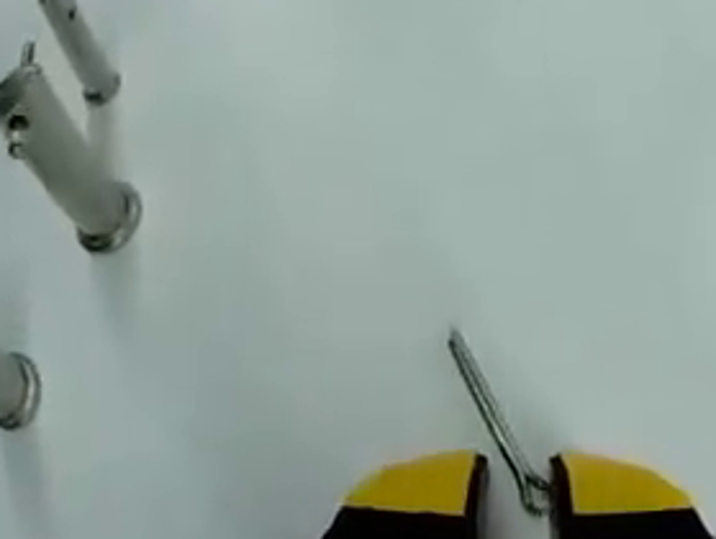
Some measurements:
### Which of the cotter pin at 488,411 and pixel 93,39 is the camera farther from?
My answer is pixel 93,39.

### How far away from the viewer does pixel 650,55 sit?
Close to 17.6 centimetres.

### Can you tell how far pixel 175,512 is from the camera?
It's 13.0 centimetres away.

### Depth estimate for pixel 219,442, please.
About 13.8 centimetres.

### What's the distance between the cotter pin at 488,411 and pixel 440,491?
Close to 3.5 centimetres.

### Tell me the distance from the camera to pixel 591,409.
I'd estimate 12.5 centimetres.

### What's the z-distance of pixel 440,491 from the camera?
I'd say 9.9 centimetres.

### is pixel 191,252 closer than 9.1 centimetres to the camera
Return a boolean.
False

